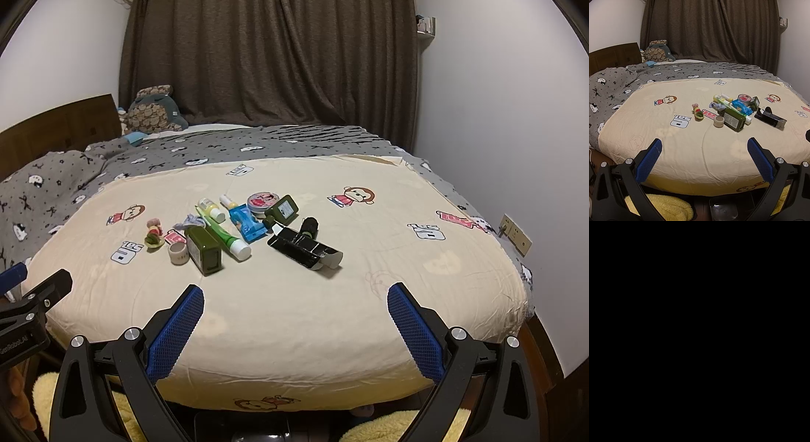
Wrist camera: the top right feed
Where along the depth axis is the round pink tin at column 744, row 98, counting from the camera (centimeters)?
Roughly 45.4 cm from the viewpoint.

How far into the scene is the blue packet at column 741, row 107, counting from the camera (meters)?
The depth is 0.405 m.

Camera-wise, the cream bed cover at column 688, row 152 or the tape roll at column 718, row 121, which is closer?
The cream bed cover, by the look of it.

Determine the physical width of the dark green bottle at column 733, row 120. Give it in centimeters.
It's about 5.5 cm across.

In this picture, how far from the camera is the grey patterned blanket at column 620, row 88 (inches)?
25.8 in from the camera.

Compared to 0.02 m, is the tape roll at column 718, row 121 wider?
Yes

